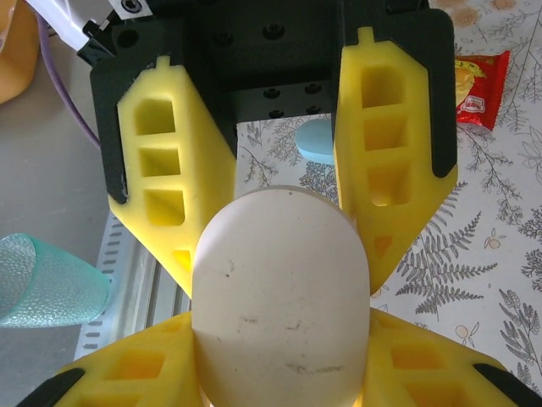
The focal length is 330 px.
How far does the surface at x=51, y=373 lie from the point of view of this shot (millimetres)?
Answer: 335
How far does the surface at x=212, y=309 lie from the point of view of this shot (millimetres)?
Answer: 72
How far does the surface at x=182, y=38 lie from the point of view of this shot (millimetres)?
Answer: 83
